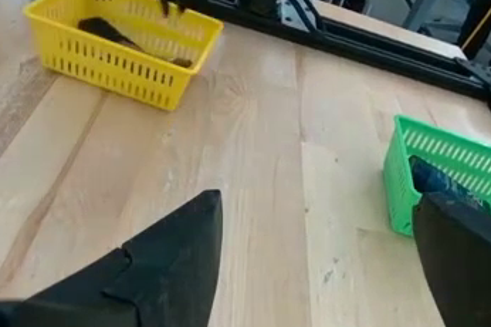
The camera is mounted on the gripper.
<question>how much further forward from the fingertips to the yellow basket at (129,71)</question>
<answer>11.6 in</answer>
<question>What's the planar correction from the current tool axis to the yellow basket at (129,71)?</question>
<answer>left by 5.3 in; down by 1.5 in</answer>
